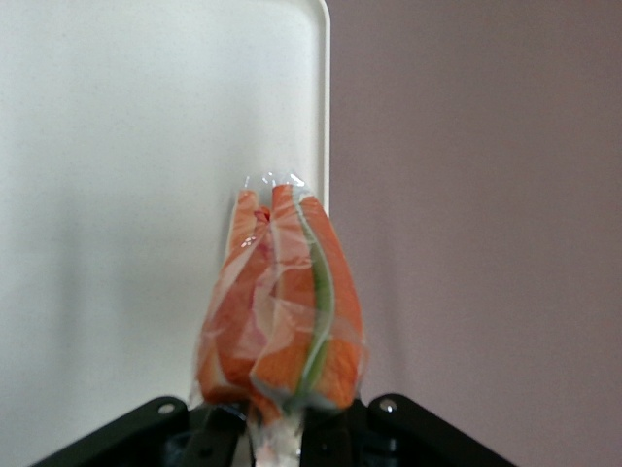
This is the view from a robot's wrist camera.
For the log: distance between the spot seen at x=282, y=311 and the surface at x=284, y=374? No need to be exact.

approximately 0.02 meters

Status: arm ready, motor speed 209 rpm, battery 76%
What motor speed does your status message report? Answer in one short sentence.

The reported motor speed is 209 rpm.

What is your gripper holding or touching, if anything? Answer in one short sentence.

My gripper is holding an orange item with a green stripe, wrapped in clear plastic.

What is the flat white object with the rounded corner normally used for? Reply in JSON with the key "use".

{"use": "holding or carrying items"}

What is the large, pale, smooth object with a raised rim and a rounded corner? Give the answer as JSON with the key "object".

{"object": "tray"}

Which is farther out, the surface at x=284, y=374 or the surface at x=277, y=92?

the surface at x=277, y=92

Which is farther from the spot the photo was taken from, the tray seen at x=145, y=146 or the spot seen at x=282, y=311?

the tray

